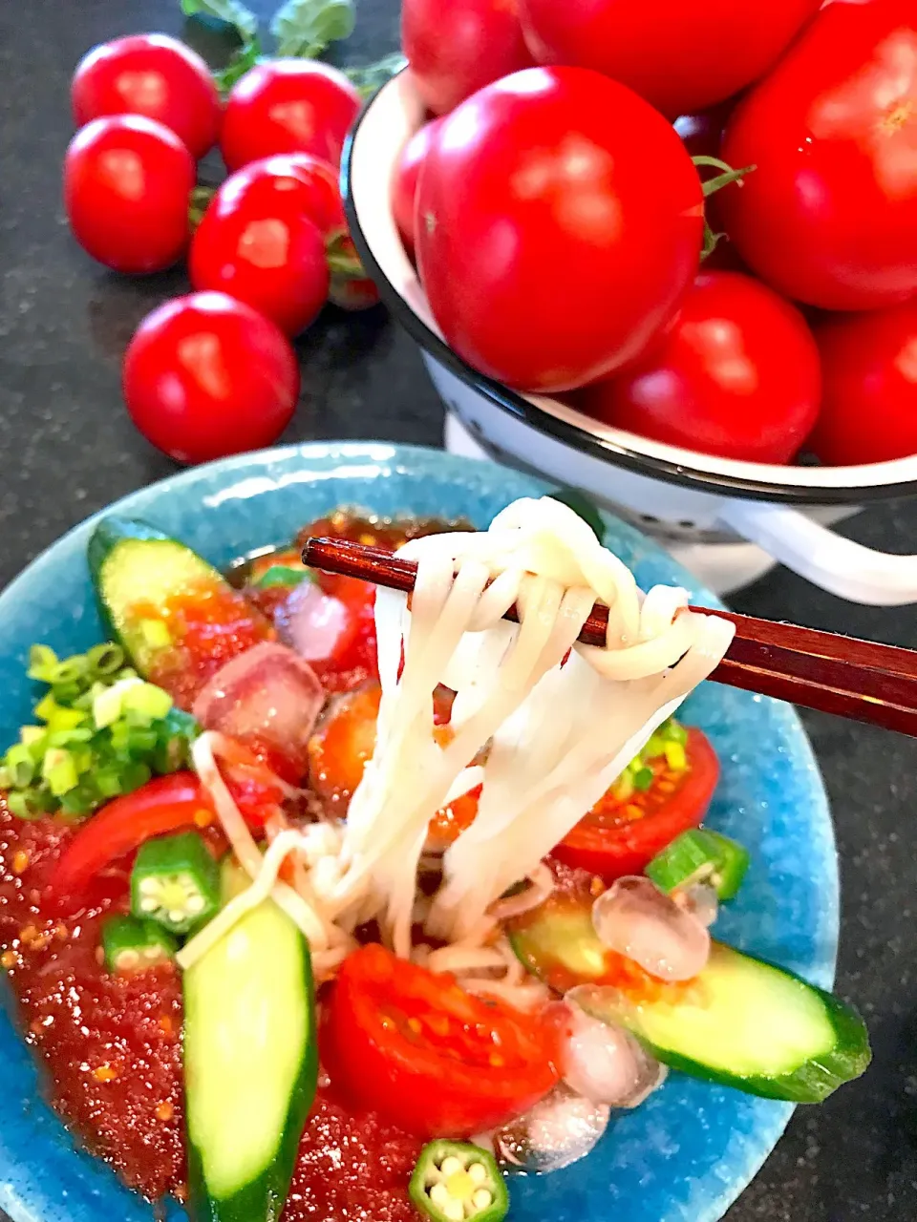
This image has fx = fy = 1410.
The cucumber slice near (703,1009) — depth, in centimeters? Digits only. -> 31.8
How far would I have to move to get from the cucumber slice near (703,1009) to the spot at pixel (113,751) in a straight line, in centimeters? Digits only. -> 14.8
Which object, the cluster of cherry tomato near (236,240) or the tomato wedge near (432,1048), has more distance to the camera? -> cluster of cherry tomato
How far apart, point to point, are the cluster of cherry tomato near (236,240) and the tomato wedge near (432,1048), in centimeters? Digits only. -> 25.2
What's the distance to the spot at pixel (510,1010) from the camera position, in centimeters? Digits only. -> 32.0
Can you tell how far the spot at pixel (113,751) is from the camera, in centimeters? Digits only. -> 32.9
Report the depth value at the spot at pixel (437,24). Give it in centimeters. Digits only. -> 33.7
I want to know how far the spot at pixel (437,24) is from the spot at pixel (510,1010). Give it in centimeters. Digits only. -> 23.2
